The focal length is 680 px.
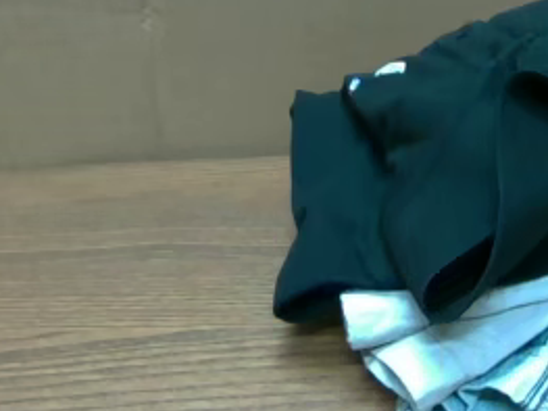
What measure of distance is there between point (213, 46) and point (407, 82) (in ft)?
0.772

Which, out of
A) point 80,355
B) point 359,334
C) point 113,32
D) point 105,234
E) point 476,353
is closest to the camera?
point 476,353

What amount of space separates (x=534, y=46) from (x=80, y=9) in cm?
39.0

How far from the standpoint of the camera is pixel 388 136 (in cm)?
38.2

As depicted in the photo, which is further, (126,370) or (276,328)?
(276,328)

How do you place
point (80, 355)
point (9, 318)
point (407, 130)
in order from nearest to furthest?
point (407, 130) < point (80, 355) < point (9, 318)

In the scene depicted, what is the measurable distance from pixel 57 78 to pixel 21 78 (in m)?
0.033

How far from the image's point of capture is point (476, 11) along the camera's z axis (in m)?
0.578

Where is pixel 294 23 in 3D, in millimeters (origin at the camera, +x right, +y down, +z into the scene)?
(17, -157, 580)

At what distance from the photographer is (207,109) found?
2.028 ft

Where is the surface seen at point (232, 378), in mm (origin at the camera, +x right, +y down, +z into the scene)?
(-23, 94, 373)

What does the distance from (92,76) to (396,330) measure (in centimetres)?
39.1

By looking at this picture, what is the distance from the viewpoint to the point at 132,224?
53.4 centimetres

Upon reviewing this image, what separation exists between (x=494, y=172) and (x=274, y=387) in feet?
0.527

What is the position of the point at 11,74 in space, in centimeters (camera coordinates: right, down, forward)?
(-23.8, -11.9, 59.5)

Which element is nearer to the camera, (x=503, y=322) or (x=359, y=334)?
(x=503, y=322)

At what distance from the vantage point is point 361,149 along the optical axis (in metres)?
0.407

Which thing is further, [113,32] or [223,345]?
[113,32]

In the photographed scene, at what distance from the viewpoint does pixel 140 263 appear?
0.479m

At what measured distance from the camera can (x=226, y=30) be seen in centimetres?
58.0

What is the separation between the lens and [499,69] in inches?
13.42

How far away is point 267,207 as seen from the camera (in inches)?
21.56

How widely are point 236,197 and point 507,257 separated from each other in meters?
0.309
